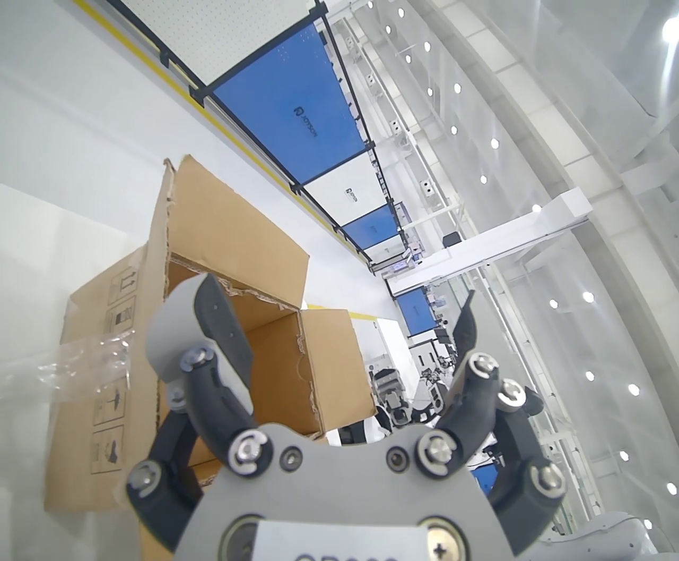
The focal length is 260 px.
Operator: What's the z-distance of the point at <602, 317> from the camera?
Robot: The range from the camera to the point at <602, 317> is 643.0 centimetres.
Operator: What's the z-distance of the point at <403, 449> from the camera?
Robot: The range from the camera to the point at <403, 449> is 7.6 centimetres.
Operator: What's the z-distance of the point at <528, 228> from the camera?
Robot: The range from the camera to the point at <528, 228> is 665.3 centimetres.
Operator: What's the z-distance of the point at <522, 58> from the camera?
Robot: The range from the camera to the point at <522, 58> is 643.6 centimetres.
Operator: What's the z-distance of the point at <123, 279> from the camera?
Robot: The range from the camera to the point at <123, 279> is 24.7 centimetres.
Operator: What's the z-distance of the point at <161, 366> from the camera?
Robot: The range from the camera to the point at <161, 366> is 9.8 centimetres.
